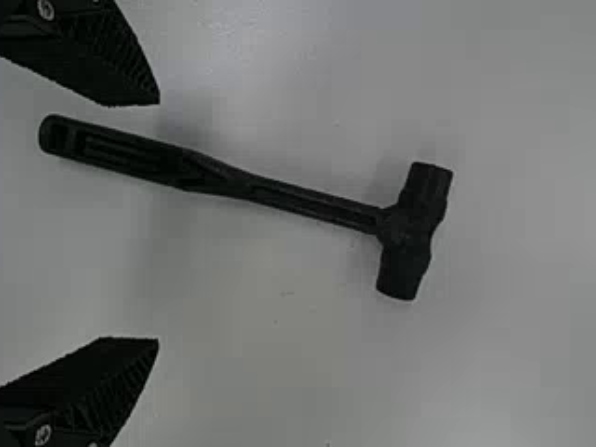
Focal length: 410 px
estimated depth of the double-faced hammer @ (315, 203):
21.0 cm
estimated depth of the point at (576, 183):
21.7 cm
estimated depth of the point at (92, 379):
13.1 cm
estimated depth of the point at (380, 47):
20.8 cm
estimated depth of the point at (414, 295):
21.0 cm
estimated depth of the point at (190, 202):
22.2 cm
